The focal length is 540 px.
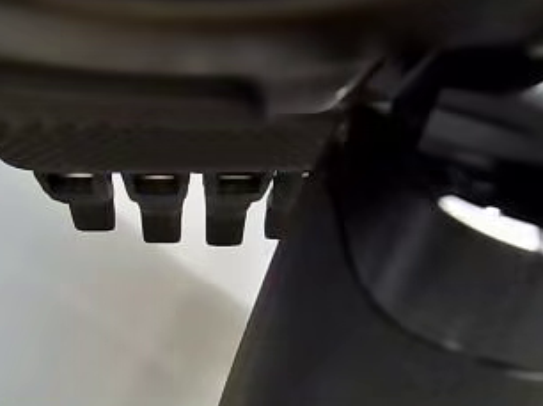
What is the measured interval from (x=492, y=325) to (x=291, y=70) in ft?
0.108

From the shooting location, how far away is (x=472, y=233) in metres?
0.055

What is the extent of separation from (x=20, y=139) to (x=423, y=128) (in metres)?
0.053

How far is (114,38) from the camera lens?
0.173ft

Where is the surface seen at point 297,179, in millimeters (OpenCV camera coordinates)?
(5, -4, 111)

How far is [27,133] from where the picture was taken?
0.072 m

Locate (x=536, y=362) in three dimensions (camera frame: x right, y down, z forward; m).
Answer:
(0.027, 0.017, 0.058)

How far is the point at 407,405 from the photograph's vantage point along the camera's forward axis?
0.060 metres

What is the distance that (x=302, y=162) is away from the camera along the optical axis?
0.081 meters

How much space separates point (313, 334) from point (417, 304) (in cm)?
1.2

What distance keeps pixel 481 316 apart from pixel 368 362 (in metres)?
0.013

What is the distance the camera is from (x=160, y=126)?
2.81 inches

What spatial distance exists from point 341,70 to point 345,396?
0.036 metres

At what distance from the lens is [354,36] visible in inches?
2.18

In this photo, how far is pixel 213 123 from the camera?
0.212ft

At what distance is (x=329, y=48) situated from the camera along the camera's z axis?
5.6 cm

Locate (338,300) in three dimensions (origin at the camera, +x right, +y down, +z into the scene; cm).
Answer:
(0.7, 1.1, 6.1)
